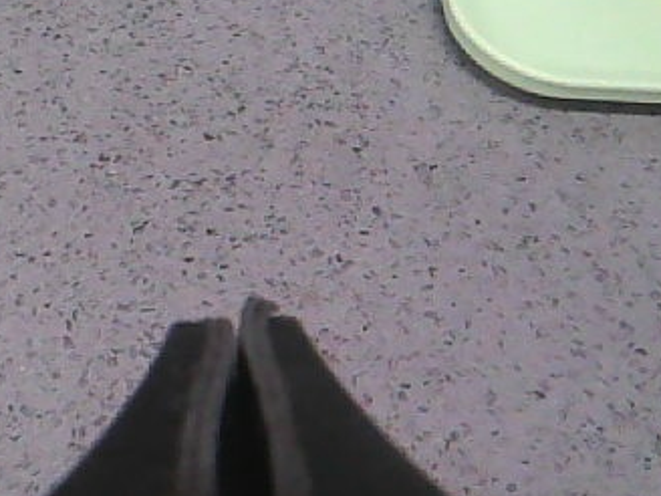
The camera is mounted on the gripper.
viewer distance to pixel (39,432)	22.3 cm
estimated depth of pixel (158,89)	29.0 cm
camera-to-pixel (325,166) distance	28.6 cm
